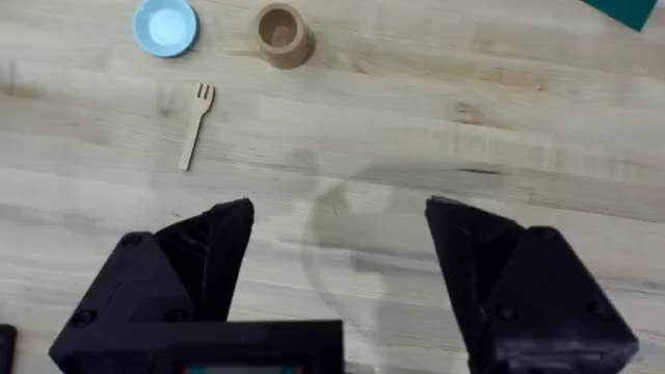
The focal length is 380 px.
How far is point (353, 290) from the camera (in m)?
0.486
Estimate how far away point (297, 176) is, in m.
0.485
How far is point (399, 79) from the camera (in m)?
0.486
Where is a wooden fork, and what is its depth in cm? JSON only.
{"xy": [202, 102], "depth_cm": 48.5}
